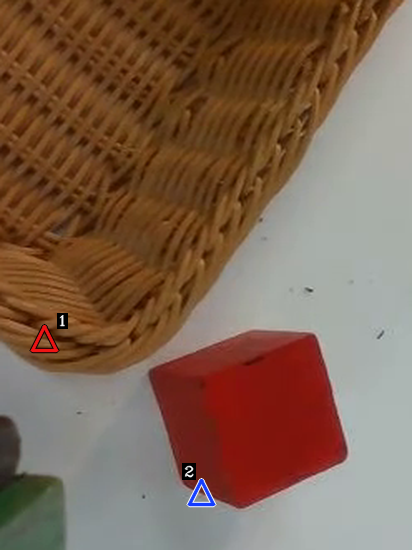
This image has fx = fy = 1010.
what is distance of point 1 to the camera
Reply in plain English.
About 30.2 centimeters from the camera.
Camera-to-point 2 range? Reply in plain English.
I'd estimate 37.8 centimeters.
